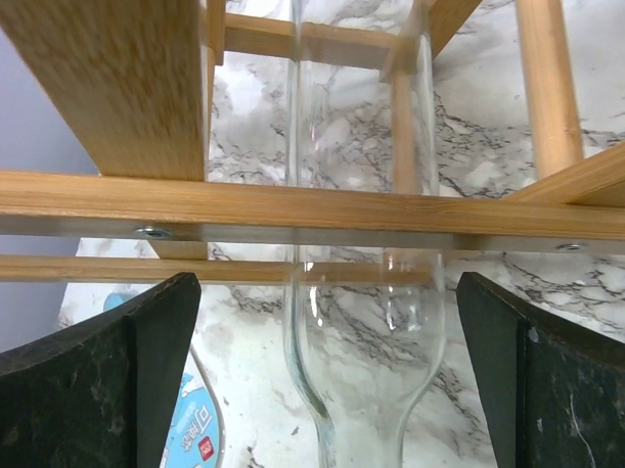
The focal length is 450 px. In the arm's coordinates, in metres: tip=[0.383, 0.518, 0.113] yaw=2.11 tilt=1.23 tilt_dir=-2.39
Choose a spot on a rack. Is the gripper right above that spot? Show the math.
Rack: pixel (88, 29)
Spot straight below the gripper: (329, 282)
Offset right in the image ≈ 0.040 m, after correcting for the viewing angle (in raw pixels, the point is left of the landing spot)
Offset up in the image ≈ 0.007 m
Image right, in the arm's axes = (cos(yaw), sin(yaw)) = (cos(2.11), sin(2.11)) = (-0.513, 0.858)
Image up, in the arm's axes = (-sin(yaw), cos(yaw)) = (-0.858, -0.513)
Move = offset right · image right + offset up · image up = 0.040 · (-0.513, 0.858) + 0.007 · (-0.858, -0.513) = (-0.027, 0.031) m
New position = tip + move = (0.383, 0.518) + (-0.027, 0.031) = (0.356, 0.549) m
Length of the move = √((-0.027)² + 0.031²) = 0.041 m
Lined up (within 0.02 m)? 0.041 ≥ 0.02, so no
